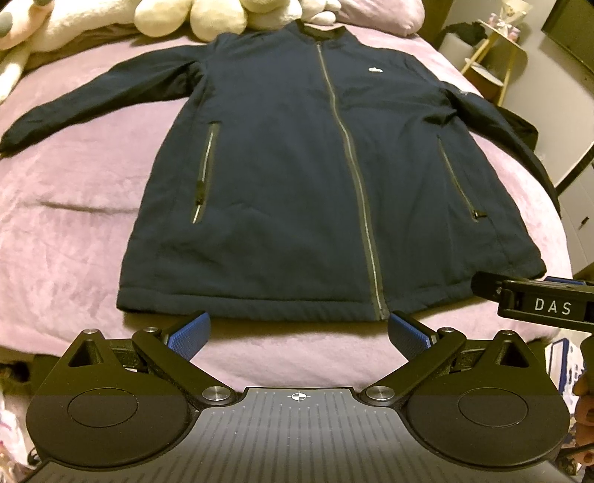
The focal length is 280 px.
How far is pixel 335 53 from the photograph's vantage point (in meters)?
0.52

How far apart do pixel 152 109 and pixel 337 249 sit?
1.229 ft

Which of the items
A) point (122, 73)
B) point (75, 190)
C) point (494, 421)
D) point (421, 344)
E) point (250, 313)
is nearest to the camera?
point (494, 421)

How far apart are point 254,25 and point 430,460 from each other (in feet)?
2.77

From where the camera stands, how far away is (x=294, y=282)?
0.25 meters

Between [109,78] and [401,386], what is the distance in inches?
25.03

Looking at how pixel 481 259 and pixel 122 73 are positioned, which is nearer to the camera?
pixel 481 259

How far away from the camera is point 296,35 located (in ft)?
1.69

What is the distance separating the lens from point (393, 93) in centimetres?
44.0

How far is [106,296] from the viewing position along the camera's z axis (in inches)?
9.10

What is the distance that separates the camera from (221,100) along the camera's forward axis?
0.36m

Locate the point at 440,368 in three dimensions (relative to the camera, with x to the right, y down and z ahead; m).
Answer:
(0.043, 0.037, 0.072)

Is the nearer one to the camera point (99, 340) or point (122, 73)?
point (99, 340)

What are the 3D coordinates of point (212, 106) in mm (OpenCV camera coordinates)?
(-125, -203, 348)

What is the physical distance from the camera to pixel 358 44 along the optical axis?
21.71 inches

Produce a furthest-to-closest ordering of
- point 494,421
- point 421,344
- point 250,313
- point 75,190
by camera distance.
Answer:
point 75,190
point 250,313
point 421,344
point 494,421

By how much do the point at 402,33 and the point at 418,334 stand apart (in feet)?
3.67

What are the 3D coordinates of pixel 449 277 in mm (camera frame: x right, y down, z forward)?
(169, 33, 280)

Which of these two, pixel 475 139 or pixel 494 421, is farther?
pixel 475 139

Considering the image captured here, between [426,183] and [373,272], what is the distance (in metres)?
0.15

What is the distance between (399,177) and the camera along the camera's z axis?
325mm

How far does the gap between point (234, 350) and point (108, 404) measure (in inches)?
7.73

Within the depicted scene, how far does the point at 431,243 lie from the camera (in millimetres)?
290
